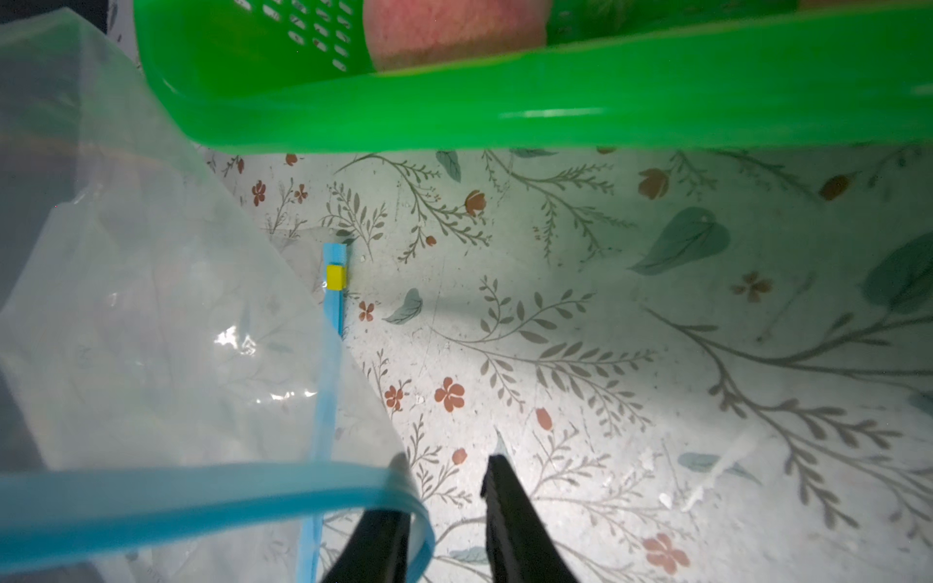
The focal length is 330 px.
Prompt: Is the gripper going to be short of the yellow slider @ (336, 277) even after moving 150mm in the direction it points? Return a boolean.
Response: false

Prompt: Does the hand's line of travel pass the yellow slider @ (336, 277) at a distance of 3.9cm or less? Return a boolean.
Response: false

